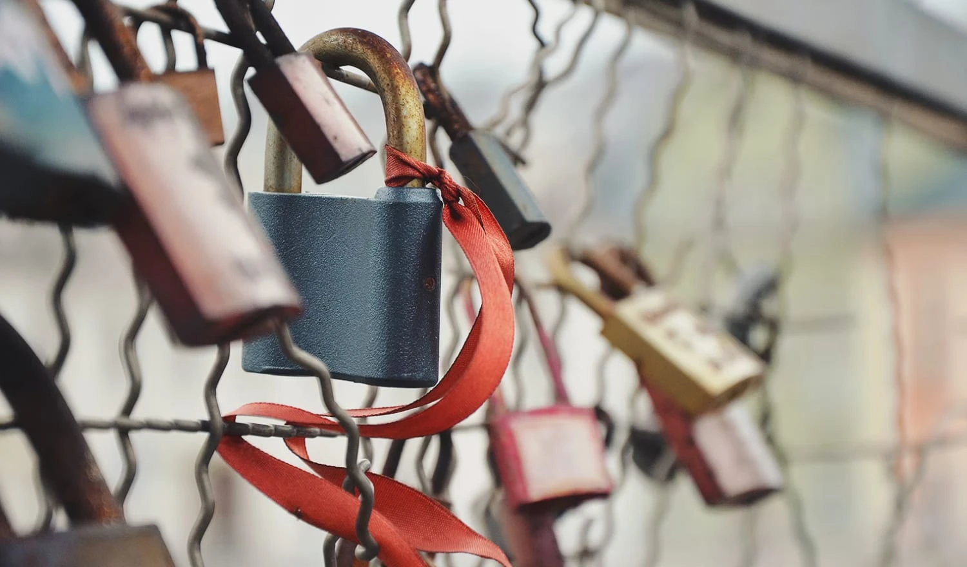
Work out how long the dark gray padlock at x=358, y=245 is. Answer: 3.4 inches end to end.
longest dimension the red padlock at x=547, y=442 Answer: Roughly 2.9 inches at its longest.
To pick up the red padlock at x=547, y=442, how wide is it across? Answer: My estimate is 1.4 inches.
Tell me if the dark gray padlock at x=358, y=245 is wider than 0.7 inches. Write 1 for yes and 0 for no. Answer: 1
